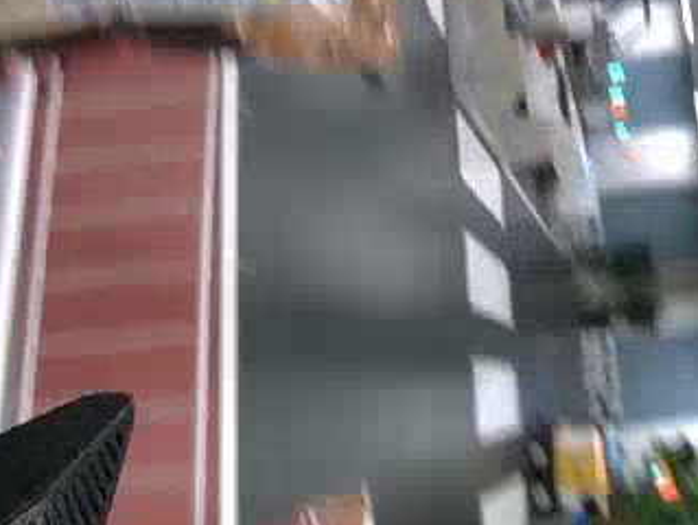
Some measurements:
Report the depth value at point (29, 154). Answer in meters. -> Approx. 0.405 m
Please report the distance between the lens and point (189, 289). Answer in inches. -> Approx. 14.5 in
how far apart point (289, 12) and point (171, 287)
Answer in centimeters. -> Approx. 12.7 cm
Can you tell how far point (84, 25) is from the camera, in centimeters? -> Approx. 32.5 cm
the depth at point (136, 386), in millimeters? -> Approx. 366 mm
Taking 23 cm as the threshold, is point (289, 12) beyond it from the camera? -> Yes
